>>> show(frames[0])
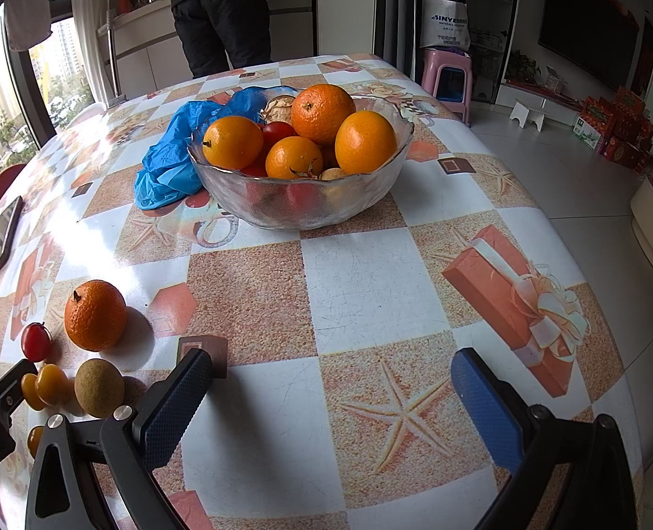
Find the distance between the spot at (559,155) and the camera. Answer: The camera is separated from the spot at (559,155) by 54.8 inches.
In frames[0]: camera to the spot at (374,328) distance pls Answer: The range from the camera to the spot at (374,328) is 4.8 inches.
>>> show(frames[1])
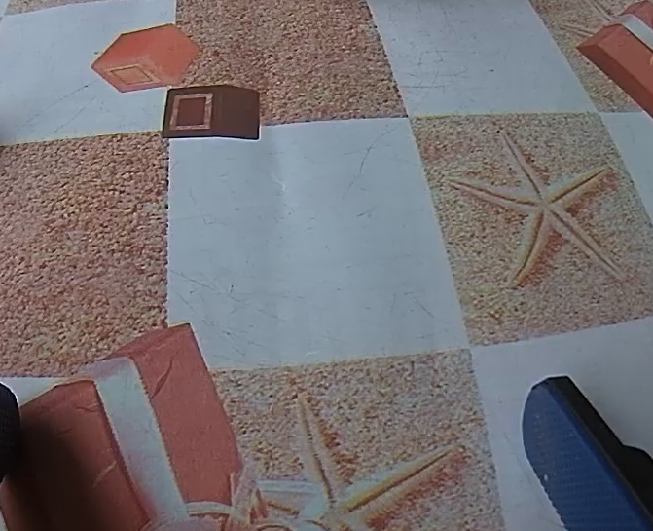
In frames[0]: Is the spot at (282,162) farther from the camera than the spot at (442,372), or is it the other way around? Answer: As for the spot at (282,162) and the spot at (442,372), the farther away is the spot at (282,162).
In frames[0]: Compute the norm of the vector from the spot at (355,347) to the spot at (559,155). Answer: The Euclidean distance from the spot at (355,347) to the spot at (559,155) measures 88.4 inches.
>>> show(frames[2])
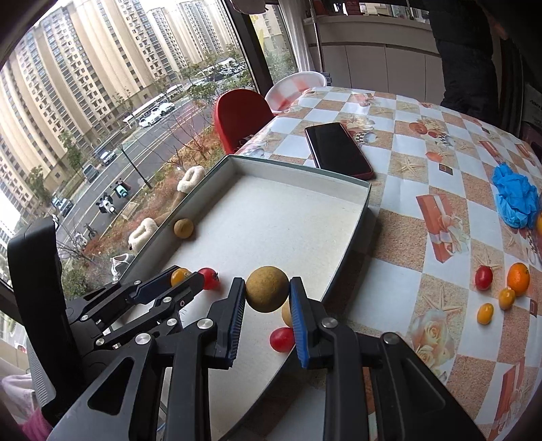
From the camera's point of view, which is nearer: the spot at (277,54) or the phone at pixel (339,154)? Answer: Between the phone at pixel (339,154) and the spot at (277,54), the nearer to the camera turns out to be the phone at pixel (339,154).
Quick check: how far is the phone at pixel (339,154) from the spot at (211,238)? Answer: In the real scene, the phone at pixel (339,154) and the spot at (211,238) are separated by 8.4 inches, point to point.
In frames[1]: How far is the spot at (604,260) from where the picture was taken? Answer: The z-distance from the camera to the spot at (604,260) is 5.4 inches.
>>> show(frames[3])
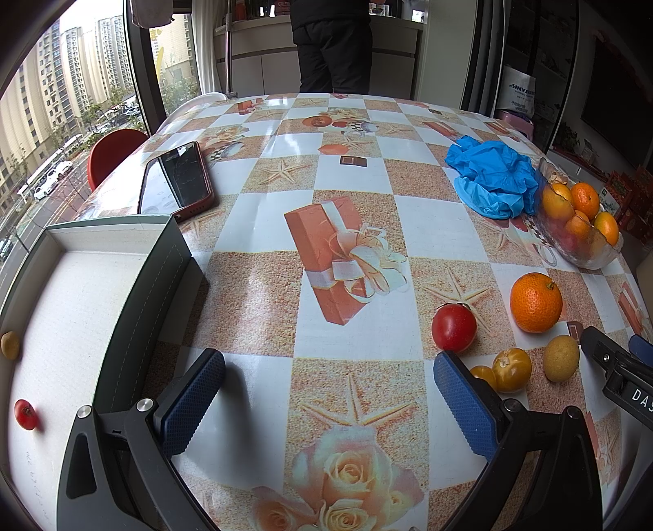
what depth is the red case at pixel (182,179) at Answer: The red case at pixel (182,179) is at a depth of 7.8 inches.
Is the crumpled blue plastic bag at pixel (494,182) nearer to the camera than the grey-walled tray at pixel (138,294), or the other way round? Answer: Between the crumpled blue plastic bag at pixel (494,182) and the grey-walled tray at pixel (138,294), the nearer to the camera turns out to be the grey-walled tray.
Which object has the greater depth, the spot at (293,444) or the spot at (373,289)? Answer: Comparing the spot at (373,289) and the spot at (293,444), the more distant object is the spot at (373,289).
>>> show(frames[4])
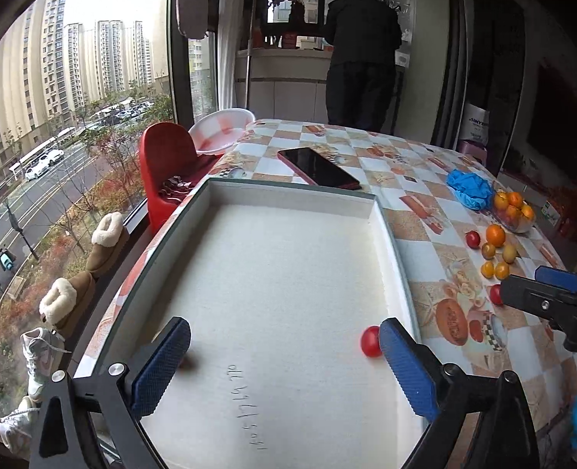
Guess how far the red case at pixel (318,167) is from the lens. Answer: In this image, the depth of the red case at pixel (318,167) is roughly 15.0 inches.
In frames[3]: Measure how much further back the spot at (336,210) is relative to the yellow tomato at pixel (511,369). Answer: With the yellow tomato at pixel (511,369) set to zero depth, the spot at (336,210) sits at 3.4 inches.
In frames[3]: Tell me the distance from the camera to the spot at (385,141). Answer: As far as I can tell, the spot at (385,141) is 10.1 inches from the camera.
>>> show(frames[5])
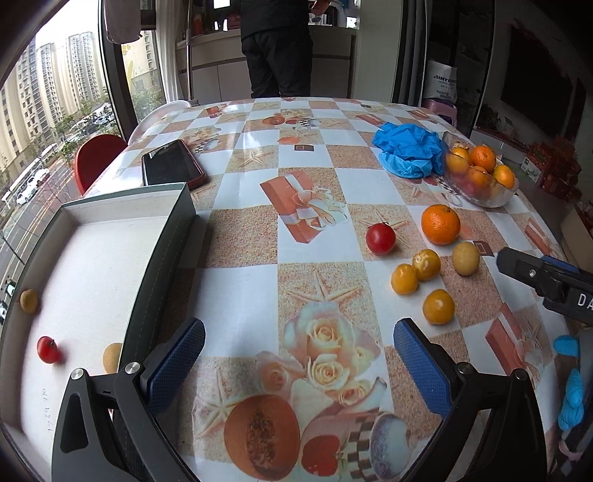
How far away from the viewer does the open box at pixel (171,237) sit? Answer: The camera is separated from the open box at pixel (171,237) by 5.8 inches.
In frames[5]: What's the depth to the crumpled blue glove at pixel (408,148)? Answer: The crumpled blue glove at pixel (408,148) has a depth from the camera of 9.4 inches.
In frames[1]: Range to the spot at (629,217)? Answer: The camera sees the spot at (629,217) at a depth of 5.7 inches.
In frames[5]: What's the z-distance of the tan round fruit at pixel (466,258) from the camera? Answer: Seen from the camera, the tan round fruit at pixel (466,258) lies at a depth of 5.6 inches.
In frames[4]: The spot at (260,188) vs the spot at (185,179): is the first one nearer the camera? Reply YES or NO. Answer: YES
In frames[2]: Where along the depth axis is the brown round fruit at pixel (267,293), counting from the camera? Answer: From where the picture was taken, the brown round fruit at pixel (267,293) is about 4.2 inches away.
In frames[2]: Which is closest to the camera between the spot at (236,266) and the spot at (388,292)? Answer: Measured from the camera, the closer of the spot at (236,266) and the spot at (388,292) is the spot at (388,292).
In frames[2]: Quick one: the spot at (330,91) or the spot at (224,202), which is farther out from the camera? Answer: From the camera's viewpoint, the farther of the spot at (224,202) and the spot at (330,91) is the spot at (330,91).
